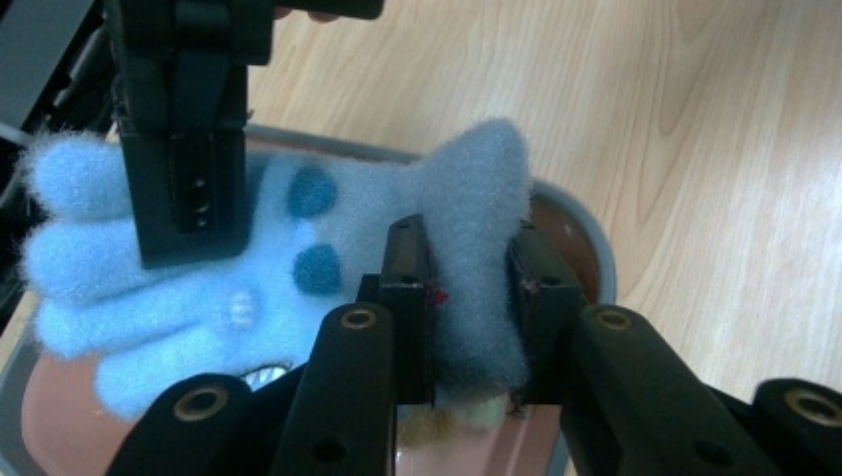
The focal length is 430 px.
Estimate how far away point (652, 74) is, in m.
0.23
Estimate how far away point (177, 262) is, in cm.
11.0
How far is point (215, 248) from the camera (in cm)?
11.3
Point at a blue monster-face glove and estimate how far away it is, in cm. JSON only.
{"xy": [221, 316], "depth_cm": 11.6}
